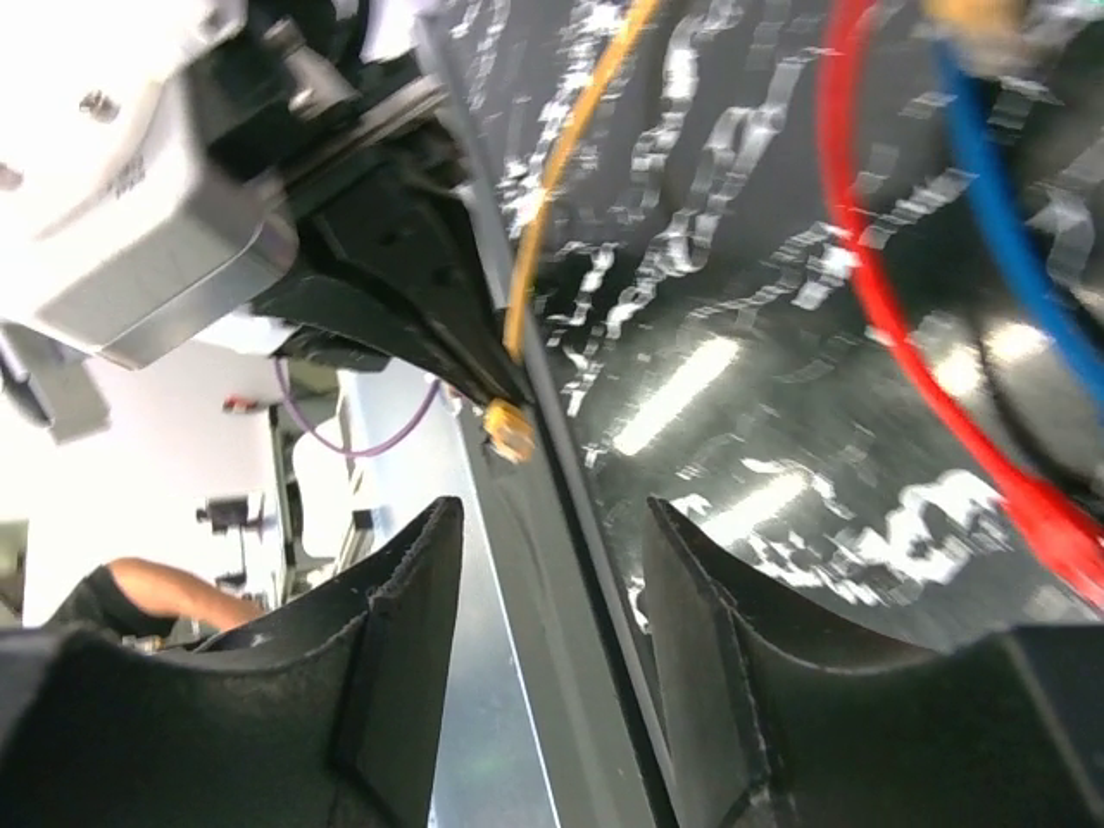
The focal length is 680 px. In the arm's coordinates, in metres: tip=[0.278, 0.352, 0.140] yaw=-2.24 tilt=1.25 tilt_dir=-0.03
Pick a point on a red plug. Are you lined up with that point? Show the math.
Red plug: at (1063, 539)
Where the gripper would land if it went straight down: (915, 477)
Offset right in the picture: about 0.049 m
Offset up in the picture: about -0.010 m
Picture right, in the arm's axes = (cos(yaw), sin(yaw)) = (cos(-2.24), sin(-2.24)) = (-0.620, -0.784)
Picture up, in the arm's axes = (-sin(yaw), cos(yaw)) = (0.784, -0.620)
Move = offset right * picture right + offset up * picture up = 0.049 * (-0.620, -0.784) + (-0.010) * (0.784, -0.620) = (-0.038, -0.032) m
New position = tip + move = (0.278, 0.352) + (-0.038, -0.032) = (0.240, 0.320) m
Distance to move = sqrt((-0.038)^2 + (-0.032)^2) = 0.050 m
Lined up (within 0.02 m)? 0.050 >= 0.02, so no
